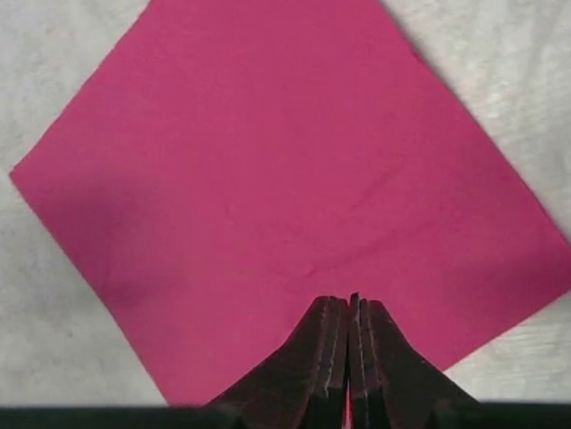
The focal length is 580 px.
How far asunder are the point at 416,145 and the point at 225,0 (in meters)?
0.101

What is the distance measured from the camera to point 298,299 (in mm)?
246

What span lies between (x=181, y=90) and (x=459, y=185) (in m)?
0.130

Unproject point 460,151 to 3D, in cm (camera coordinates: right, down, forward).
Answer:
(6.2, -2.2, 20.2)

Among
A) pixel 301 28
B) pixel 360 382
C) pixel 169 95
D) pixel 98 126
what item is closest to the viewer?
pixel 360 382

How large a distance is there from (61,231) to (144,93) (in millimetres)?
92

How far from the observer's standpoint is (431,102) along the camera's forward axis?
20.6 cm

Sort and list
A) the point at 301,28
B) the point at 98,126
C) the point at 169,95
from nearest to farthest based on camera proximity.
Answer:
the point at 301,28, the point at 169,95, the point at 98,126

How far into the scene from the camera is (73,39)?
0.965 ft

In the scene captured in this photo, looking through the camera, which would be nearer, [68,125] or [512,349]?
[512,349]

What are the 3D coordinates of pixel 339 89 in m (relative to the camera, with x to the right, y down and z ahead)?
(0.021, -0.048, 0.224)

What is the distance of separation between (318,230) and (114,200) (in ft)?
0.366

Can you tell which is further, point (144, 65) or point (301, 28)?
point (144, 65)

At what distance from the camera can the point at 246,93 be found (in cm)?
24.5

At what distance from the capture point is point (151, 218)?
281 millimetres

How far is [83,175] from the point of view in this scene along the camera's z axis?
0.300 m

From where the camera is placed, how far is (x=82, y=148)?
0.298 meters

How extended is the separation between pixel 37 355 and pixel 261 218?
0.579 ft

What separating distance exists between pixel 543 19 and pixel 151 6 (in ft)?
0.547

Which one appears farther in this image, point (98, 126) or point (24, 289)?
point (24, 289)

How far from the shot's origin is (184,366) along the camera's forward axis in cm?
28.4

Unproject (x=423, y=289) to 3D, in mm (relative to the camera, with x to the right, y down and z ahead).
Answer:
(52, 28, 216)

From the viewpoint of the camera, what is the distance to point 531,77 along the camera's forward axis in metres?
0.187
